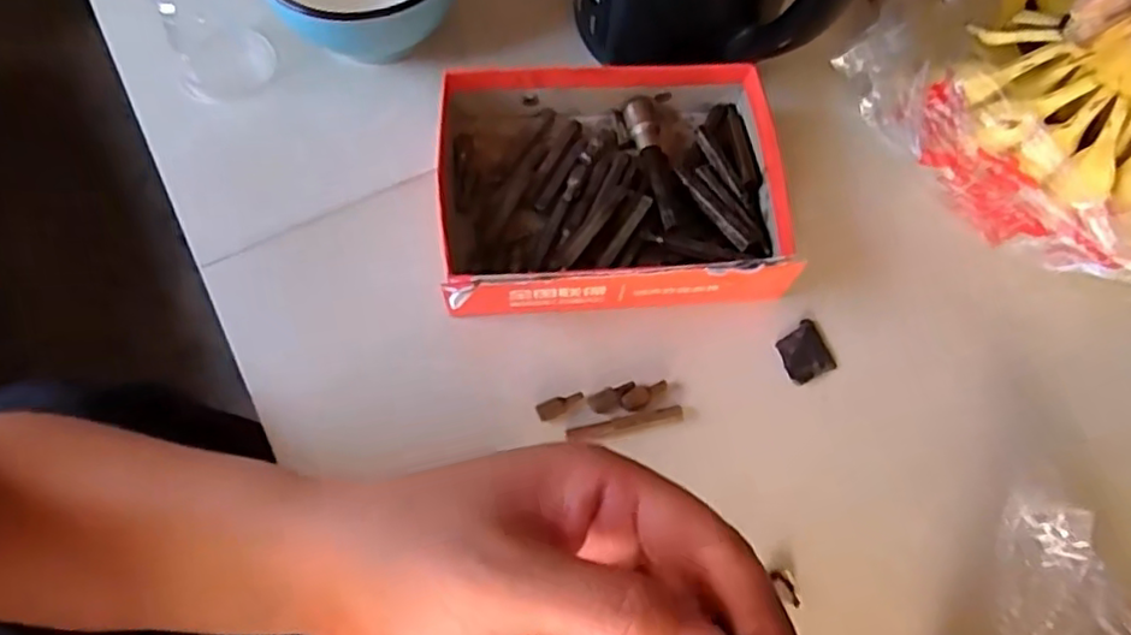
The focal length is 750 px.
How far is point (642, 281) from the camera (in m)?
0.455
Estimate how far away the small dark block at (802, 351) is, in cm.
46.8
